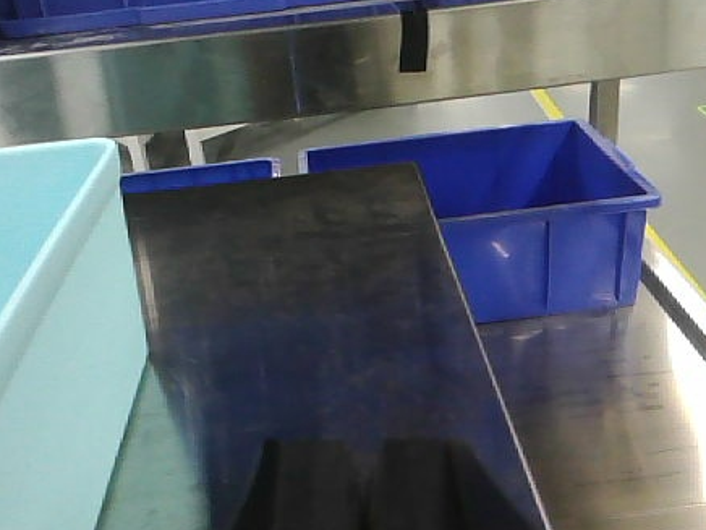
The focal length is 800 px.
Question: How far from the black mat at column 298, row 287 is the point at column 280, row 512? In centimeters, please. Answer in a sentence.
Answer: The Euclidean distance from the point at column 280, row 512 to the black mat at column 298, row 287 measures 33.7 cm.

Question: How far away does the black mat at column 298, row 287 sit from the point where this was shot? In centimeters, please. Answer in a sentence.
Answer: The black mat at column 298, row 287 lies at roughly 42.8 cm from the camera.

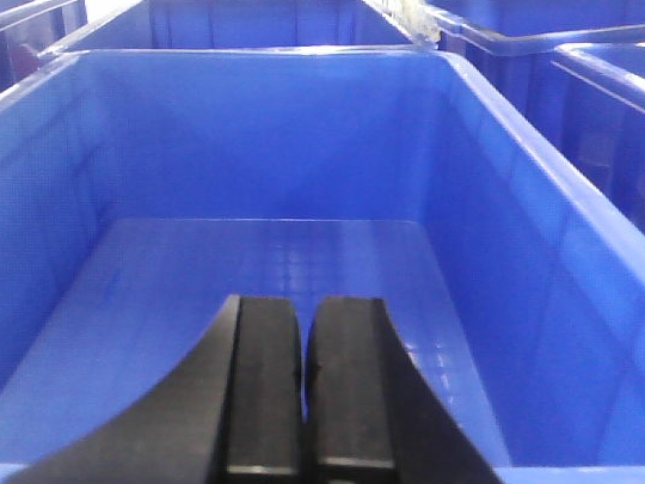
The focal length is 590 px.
Question: How far from the point at column 167, row 130 is the large blue bin at column 276, row 270? In centimeters, please. Answer in a sentence.
Answer: The Euclidean distance from the large blue bin at column 276, row 270 to the point at column 167, row 130 measures 15.9 cm.

Question: How far away does the large blue bin at column 276, row 270 sit from the point where this was shot? In centimeters, please. Answer in a sentence.
Answer: The large blue bin at column 276, row 270 lies at roughly 49.1 cm from the camera.

